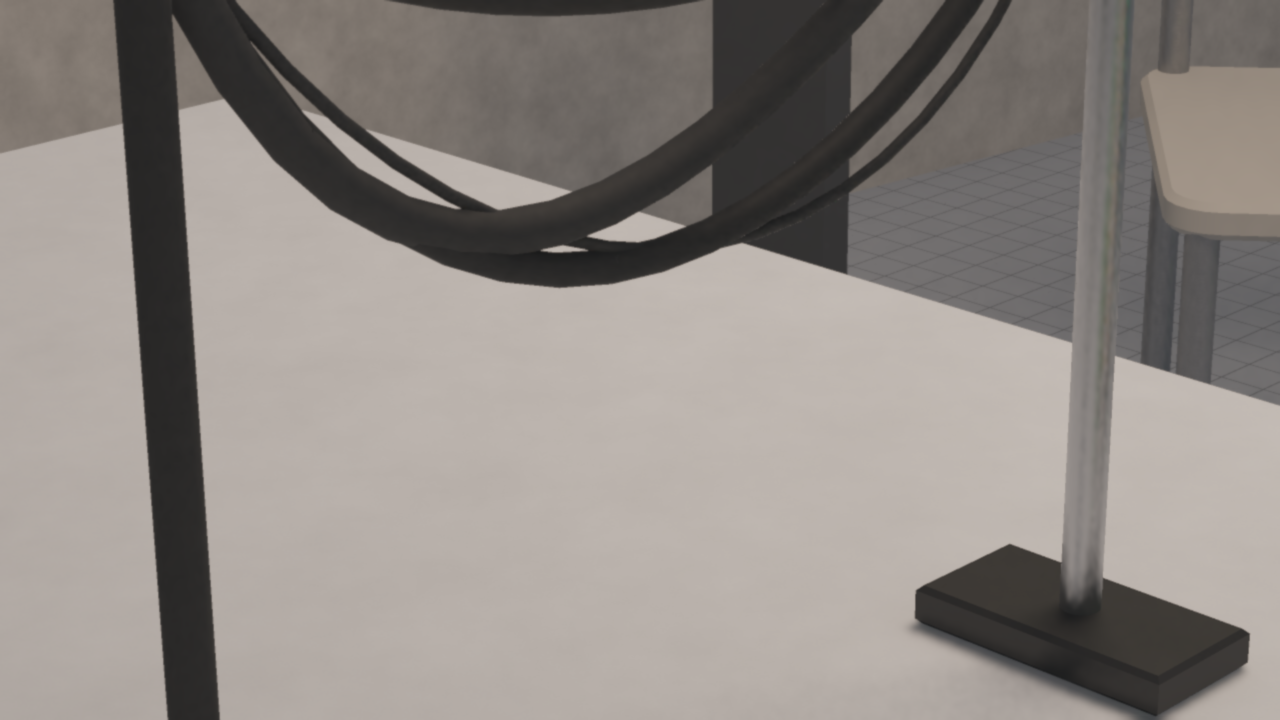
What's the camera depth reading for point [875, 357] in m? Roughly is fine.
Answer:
It's roughly 1.25 metres from the lens.
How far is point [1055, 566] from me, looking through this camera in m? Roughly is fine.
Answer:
1.01 metres or so.
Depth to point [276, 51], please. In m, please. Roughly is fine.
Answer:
Estimated at 0.66 metres.
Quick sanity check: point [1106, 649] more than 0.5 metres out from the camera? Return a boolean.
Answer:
True
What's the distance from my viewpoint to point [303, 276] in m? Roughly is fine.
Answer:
Roughly 1.35 metres from the viewpoint.
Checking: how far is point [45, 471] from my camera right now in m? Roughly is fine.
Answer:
I'd estimate 1.14 metres.
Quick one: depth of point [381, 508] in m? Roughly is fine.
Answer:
Its depth is about 1.10 metres.
